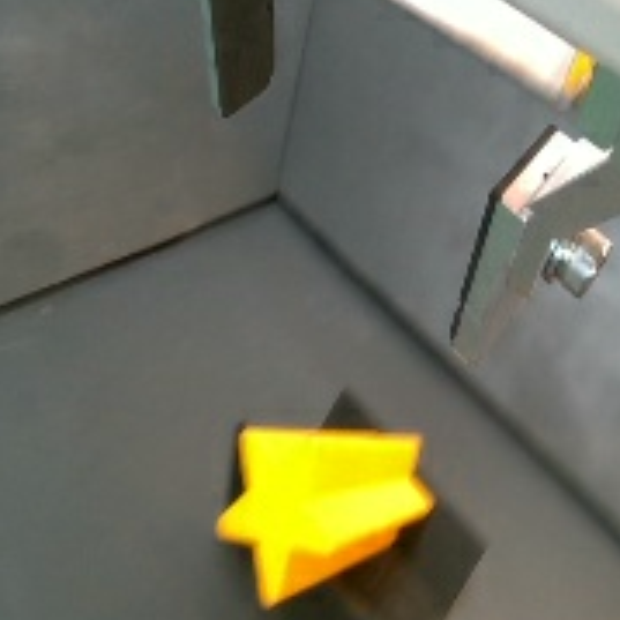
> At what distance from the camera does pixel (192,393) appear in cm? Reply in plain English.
Measured from the camera, pixel (192,393) is 40.1 centimeters away.
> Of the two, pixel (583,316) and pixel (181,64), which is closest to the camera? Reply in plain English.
Comparing how far pixel (583,316) and pixel (181,64) are from the camera, the nearer is pixel (583,316).
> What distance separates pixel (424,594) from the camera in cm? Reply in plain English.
Seen from the camera, pixel (424,594) lies at a depth of 33.3 centimeters.
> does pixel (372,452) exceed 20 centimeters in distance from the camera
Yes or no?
yes
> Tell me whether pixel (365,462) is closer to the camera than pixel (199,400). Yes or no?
yes
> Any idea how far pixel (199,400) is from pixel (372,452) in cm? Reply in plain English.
A string stretched from pixel (199,400) to pixel (372,452) would measure 16.4 centimeters.
